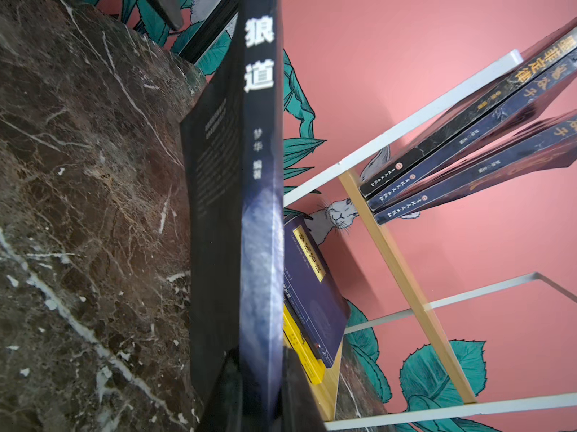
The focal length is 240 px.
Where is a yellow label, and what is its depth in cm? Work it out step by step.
Pixel: (298, 231)
Edges: (296, 228), (323, 278)
Apparent span = sqrt((323 - 296)^2 + (278 - 228)^2) = 57 px
True span: about 9.1 cm
Distance = focal length * true span / apparent span = 240 * 9.1 / 57 = 38.3 cm
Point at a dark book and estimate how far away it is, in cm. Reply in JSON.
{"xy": [418, 150], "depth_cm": 23.8}
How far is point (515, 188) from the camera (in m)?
0.469
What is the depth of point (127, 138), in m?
0.320
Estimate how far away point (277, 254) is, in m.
0.067
